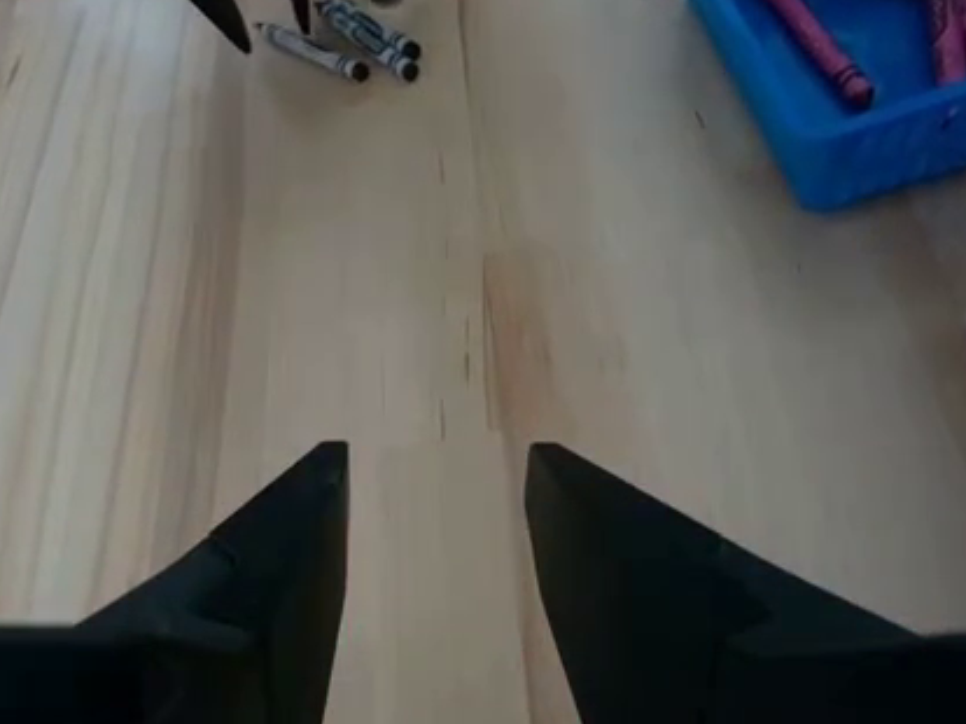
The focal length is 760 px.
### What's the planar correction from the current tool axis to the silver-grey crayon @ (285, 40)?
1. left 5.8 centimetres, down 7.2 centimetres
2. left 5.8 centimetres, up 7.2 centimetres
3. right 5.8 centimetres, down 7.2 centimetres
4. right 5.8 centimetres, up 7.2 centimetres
2

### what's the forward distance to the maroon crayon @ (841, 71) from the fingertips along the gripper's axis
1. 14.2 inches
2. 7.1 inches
2

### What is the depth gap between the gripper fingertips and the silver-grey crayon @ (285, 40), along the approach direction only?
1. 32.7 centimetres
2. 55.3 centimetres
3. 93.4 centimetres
1

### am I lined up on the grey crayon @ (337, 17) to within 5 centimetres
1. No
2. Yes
1

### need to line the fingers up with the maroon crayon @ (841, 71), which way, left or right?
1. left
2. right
2

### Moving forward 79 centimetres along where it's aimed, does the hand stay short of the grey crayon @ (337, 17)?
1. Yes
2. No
2

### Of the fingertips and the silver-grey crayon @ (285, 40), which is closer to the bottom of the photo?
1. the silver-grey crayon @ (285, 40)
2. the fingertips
2

